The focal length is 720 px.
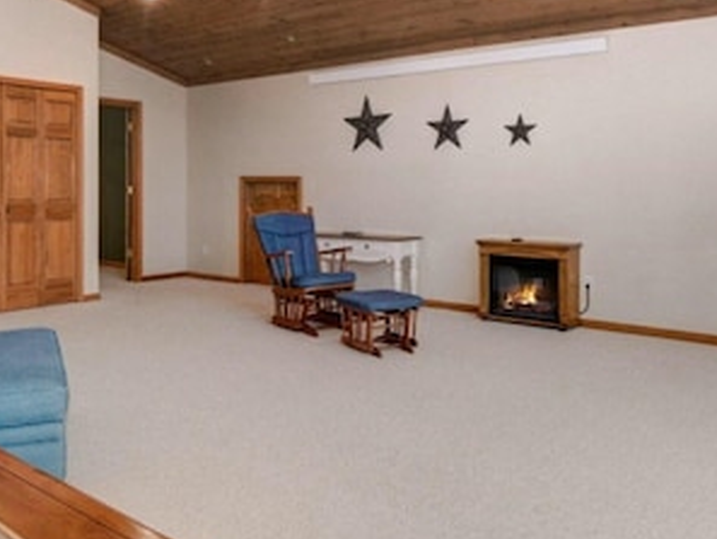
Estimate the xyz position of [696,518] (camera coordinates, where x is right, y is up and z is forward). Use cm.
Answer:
(115, -84, 270)

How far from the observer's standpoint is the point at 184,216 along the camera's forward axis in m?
8.80

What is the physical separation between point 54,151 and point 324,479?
4792 millimetres

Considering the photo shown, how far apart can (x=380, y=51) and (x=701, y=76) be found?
279 cm

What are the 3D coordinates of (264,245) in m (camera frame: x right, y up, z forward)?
(-0.79, 0.22, 5.91)

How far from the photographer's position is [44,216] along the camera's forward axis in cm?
639

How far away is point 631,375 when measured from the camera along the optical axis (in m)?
4.56

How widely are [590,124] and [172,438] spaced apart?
4144mm

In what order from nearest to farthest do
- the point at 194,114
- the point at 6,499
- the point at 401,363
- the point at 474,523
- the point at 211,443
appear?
1. the point at 6,499
2. the point at 474,523
3. the point at 211,443
4. the point at 401,363
5. the point at 194,114

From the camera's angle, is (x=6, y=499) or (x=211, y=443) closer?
(x=6, y=499)

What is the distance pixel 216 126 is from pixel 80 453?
19.2 ft

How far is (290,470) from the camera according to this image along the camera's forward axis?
9.85 feet

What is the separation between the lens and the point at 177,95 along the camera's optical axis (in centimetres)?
849

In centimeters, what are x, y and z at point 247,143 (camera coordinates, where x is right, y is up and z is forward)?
(-130, 147, 812)

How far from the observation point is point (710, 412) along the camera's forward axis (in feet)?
12.7

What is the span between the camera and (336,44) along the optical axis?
6702 millimetres

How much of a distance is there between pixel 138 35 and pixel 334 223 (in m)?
2.85

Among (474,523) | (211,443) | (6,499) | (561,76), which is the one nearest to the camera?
(6,499)

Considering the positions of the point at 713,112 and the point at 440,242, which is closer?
the point at 713,112

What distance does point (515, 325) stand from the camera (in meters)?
6.00

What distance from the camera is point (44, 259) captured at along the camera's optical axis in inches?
254

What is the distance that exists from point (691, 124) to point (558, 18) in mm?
1258

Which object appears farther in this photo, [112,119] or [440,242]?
[112,119]
